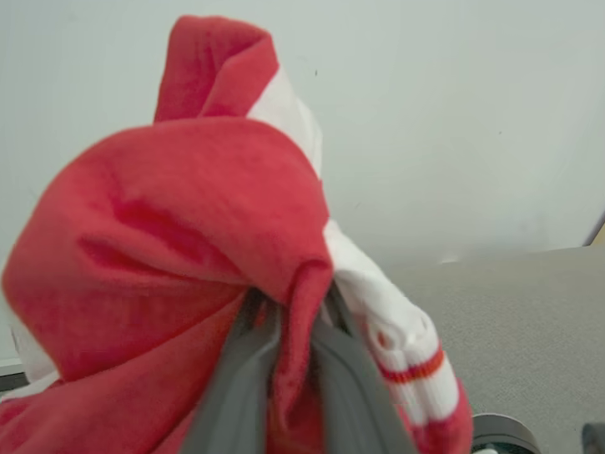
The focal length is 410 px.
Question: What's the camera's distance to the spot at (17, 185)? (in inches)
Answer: It's about 20.9 in away.

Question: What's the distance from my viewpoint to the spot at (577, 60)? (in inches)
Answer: I'd say 38.9 in.

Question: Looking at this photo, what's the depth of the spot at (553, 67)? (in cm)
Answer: I'd estimate 96.3 cm.

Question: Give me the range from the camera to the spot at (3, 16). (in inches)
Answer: Its depth is about 17.5 in.

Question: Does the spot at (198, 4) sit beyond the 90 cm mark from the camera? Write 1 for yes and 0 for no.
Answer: 0

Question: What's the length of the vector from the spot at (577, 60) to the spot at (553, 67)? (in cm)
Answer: I get 7.9 cm.

